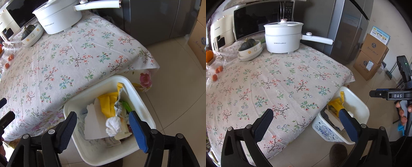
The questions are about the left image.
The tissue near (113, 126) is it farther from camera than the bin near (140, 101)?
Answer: Yes
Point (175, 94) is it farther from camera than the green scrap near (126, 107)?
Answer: Yes
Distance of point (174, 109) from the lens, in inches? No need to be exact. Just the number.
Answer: 17
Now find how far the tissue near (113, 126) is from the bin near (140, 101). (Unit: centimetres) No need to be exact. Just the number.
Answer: 13
